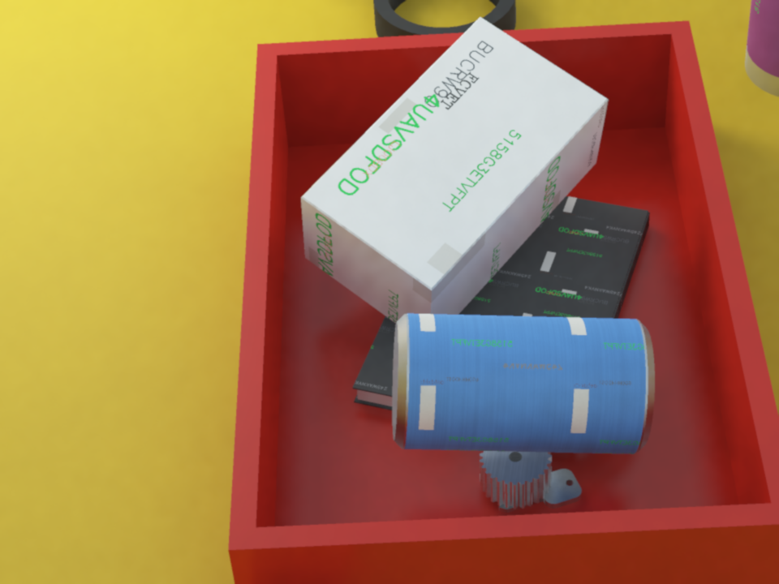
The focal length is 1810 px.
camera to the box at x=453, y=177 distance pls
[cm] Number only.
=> 96.4
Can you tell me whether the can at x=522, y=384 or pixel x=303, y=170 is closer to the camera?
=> can at x=522, y=384
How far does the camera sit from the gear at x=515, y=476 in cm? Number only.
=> 90.6
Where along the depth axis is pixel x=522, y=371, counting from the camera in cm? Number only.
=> 85.2
